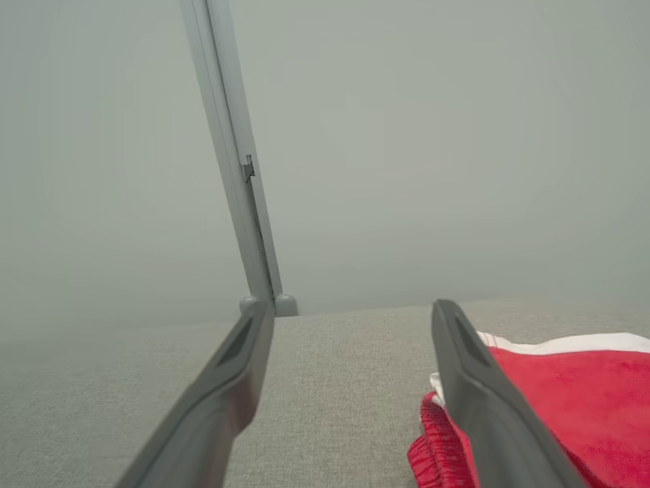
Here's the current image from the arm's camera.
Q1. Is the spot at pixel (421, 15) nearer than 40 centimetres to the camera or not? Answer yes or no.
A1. No.

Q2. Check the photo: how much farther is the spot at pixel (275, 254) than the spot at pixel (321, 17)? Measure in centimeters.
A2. 13.9

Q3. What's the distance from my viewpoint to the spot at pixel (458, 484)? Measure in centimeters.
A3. 15.8

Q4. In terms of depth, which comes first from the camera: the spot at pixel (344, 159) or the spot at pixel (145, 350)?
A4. spot at pixel (145, 350)

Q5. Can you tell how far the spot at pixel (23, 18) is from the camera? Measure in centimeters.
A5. 63.8

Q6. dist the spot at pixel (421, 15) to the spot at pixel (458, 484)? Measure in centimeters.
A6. 62.7

